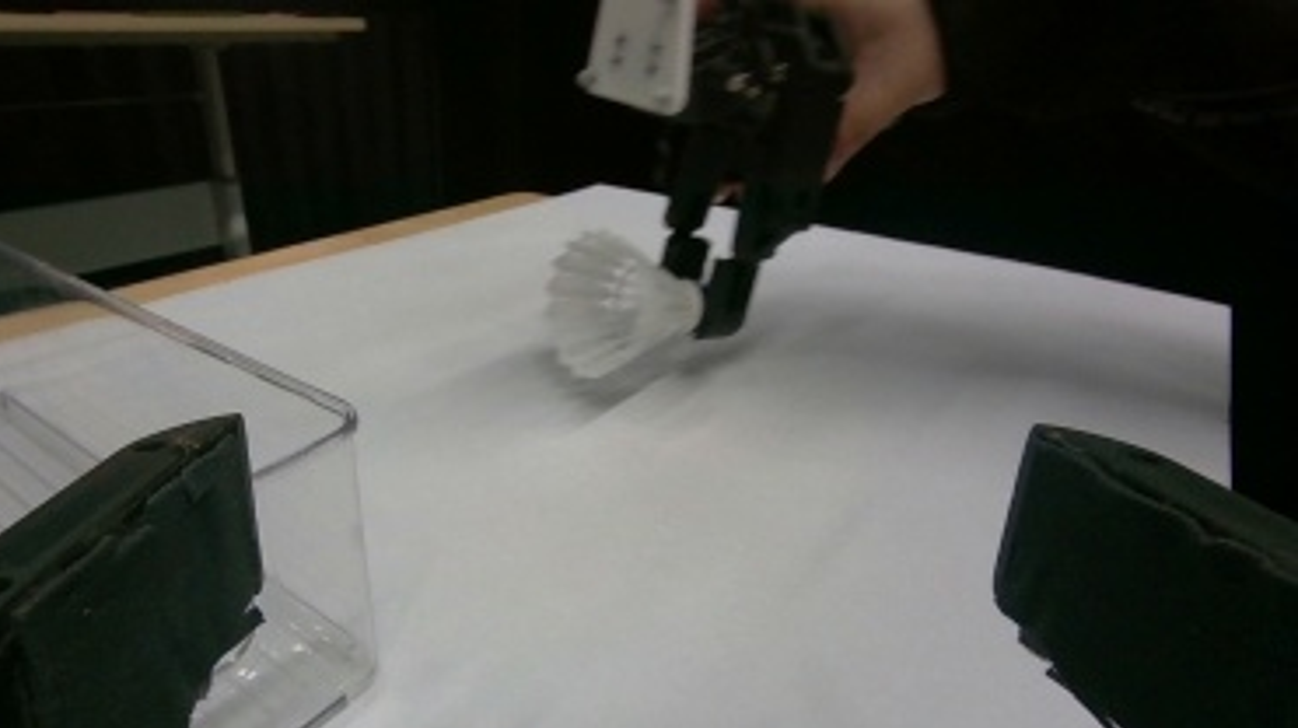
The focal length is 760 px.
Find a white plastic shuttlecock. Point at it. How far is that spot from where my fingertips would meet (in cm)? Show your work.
Where the fingertips would meet: pixel (625, 464), depth ≈ 11.2 cm
White plastic shuttlecock: pixel (621, 306), depth ≈ 33.1 cm
Forward = object depth - fingertip depth = 33.1 - 11.2 = 21.9 cm
Right of the fingertips ≈ 1.9 cm
Down from the fingertips ≈ -5.6 cm
Distance = √(forward² + right² + down²) = √(21.9² + 1.9² + (-5.6)²) = 22.7 cm
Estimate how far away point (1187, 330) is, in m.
0.45
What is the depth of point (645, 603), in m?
0.23
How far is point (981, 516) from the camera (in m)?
0.28
